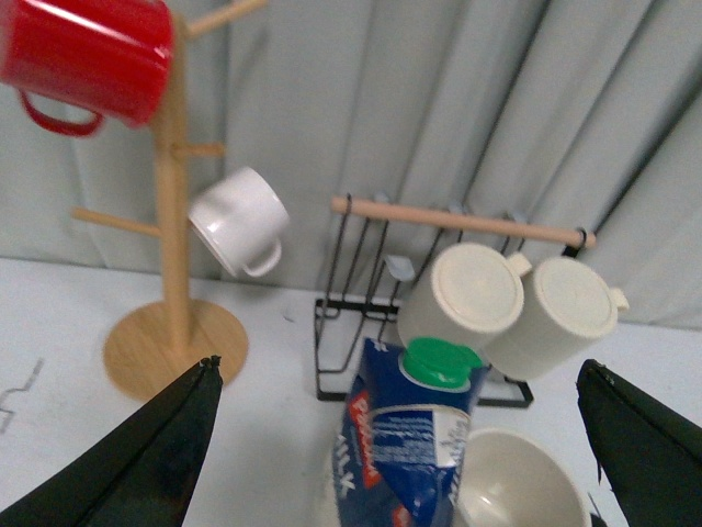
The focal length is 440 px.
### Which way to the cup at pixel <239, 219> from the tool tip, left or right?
Left

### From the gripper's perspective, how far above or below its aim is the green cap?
64 mm down

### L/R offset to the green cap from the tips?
30 mm to the right

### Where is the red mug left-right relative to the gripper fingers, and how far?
134 mm to the left

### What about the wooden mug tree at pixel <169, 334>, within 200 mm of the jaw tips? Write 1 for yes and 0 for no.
0

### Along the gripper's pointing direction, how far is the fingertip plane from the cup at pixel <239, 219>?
Approximately 238 mm

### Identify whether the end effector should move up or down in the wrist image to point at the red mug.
Up

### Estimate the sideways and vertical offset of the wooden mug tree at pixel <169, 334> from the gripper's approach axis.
172 mm to the left, 177 mm down

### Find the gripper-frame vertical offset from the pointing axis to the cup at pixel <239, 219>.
67 mm down

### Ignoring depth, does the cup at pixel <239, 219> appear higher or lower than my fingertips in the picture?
Higher

